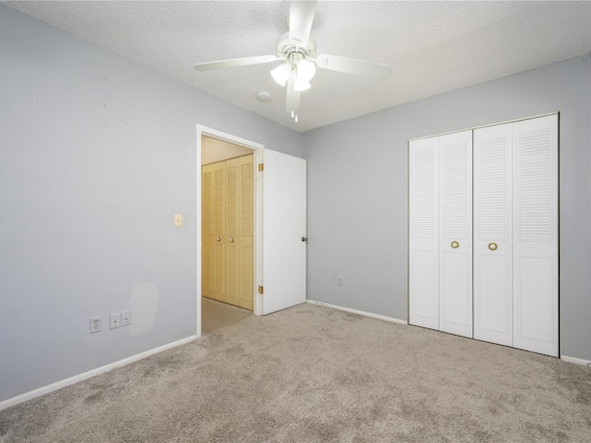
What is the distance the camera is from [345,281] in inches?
141

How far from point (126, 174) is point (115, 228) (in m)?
0.45

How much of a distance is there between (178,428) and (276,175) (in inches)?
107

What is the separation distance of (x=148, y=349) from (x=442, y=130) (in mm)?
3488

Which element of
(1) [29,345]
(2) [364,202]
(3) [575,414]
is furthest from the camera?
(2) [364,202]

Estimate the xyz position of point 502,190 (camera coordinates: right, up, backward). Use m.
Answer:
(1.91, 0.29, -2.46)

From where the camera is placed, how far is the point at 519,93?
7.85 feet

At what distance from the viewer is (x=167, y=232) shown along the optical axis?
2.57 metres

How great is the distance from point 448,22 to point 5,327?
3440 mm

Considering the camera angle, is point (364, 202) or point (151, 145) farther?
point (364, 202)

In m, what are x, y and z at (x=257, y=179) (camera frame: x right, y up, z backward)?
(-0.46, 0.52, -3.48)

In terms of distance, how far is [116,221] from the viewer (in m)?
2.24

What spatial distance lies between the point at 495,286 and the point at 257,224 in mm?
2576

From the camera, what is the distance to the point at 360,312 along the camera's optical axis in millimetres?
3426

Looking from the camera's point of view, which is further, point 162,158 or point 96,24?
point 162,158

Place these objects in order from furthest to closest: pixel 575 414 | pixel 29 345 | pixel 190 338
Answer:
1. pixel 190 338
2. pixel 29 345
3. pixel 575 414

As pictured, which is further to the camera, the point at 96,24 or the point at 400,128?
the point at 400,128

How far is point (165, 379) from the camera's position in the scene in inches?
79.8

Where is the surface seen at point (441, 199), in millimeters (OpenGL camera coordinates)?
(1533, 229, -2829)

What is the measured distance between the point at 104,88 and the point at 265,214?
1.91 metres

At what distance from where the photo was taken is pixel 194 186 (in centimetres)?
277

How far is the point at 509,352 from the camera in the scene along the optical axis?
231 cm

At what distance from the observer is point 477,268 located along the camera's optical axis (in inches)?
102
